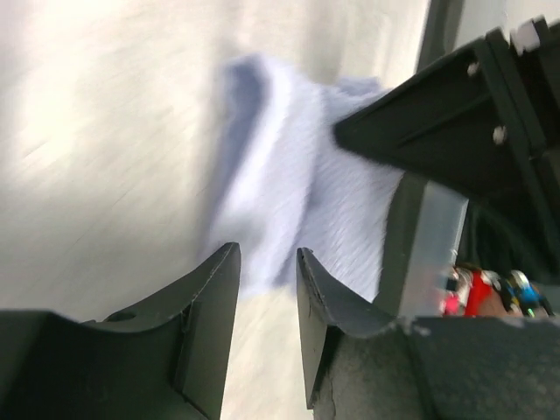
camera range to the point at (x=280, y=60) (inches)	6.8
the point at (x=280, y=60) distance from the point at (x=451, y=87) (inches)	3.2
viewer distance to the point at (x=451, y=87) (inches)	6.0
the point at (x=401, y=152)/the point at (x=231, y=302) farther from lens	point at (x=401, y=152)
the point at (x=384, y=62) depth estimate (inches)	11.0
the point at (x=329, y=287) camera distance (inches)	3.7
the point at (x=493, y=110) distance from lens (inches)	5.7
